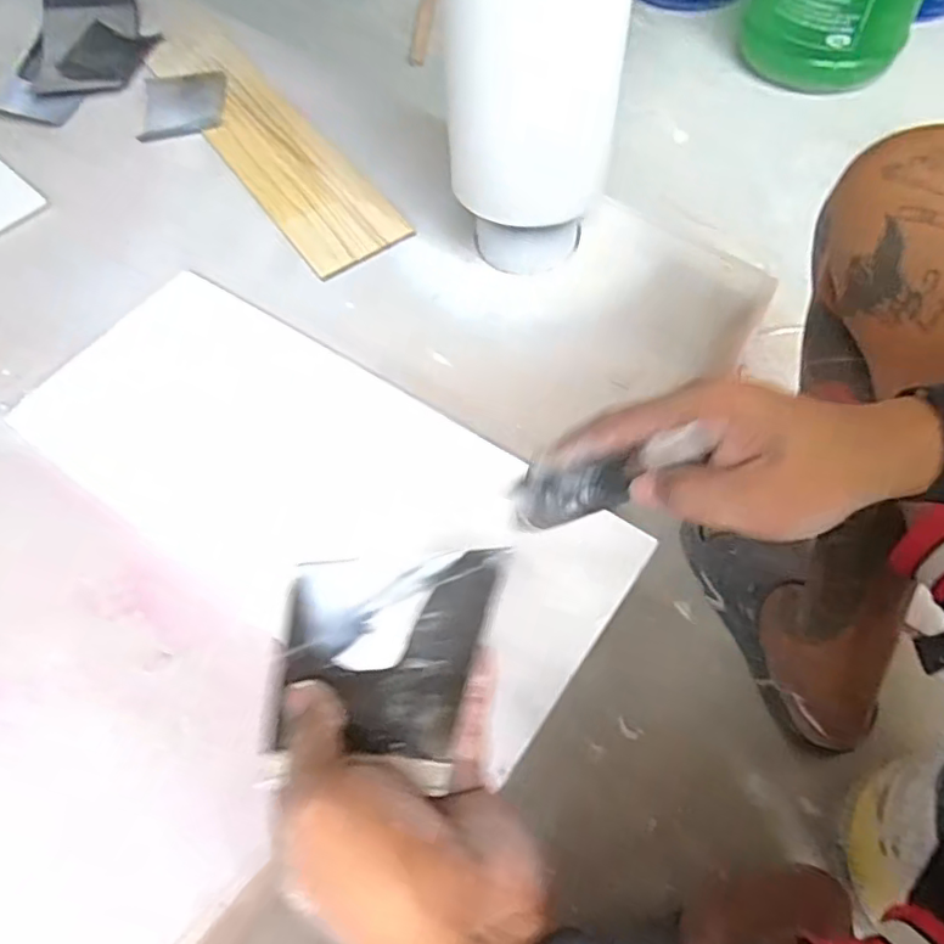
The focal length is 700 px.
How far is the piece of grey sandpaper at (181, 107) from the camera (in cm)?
97.2
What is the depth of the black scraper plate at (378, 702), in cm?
29.9
